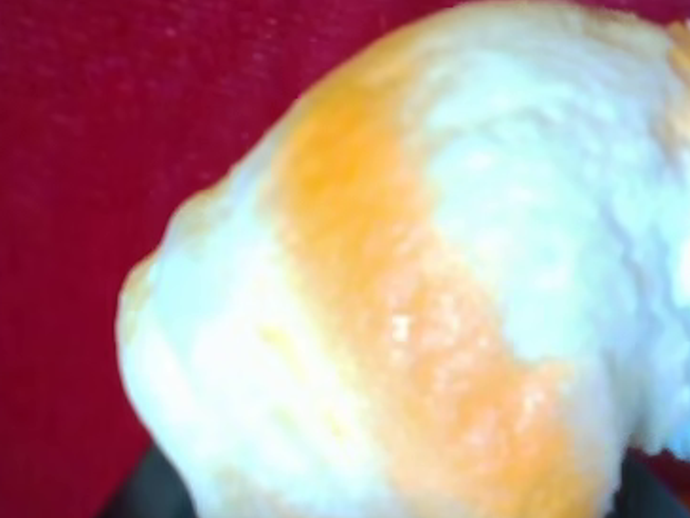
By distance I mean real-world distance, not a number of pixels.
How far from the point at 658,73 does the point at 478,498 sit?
0.040 m

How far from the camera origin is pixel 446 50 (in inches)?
3.99

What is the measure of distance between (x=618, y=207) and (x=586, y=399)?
0.62 inches

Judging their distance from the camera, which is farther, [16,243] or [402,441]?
[16,243]

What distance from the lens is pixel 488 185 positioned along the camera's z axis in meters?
0.093

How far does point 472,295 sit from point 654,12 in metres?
0.102

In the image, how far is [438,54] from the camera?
3.99 inches

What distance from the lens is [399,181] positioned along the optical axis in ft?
0.313

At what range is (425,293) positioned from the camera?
0.305 feet

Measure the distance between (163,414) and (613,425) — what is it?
38 mm

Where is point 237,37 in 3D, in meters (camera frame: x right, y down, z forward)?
(-0.017, -0.035, 0.182)

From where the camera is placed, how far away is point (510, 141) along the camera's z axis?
0.094 m

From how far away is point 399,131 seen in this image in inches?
3.82

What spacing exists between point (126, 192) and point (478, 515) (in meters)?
0.121

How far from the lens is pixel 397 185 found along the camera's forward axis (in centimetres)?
9.5

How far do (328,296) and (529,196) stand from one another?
0.018 m

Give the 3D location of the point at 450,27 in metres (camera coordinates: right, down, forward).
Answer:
(0.010, -0.021, 0.104)

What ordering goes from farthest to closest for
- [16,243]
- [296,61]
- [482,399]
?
[16,243]
[296,61]
[482,399]

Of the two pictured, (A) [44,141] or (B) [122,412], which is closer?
(A) [44,141]

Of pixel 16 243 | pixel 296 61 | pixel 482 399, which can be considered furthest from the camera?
pixel 16 243

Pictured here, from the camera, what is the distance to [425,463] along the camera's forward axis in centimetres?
9.1

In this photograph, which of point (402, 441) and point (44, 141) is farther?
point (44, 141)

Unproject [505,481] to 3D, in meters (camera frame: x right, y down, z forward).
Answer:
(0.012, 0.017, 0.091)
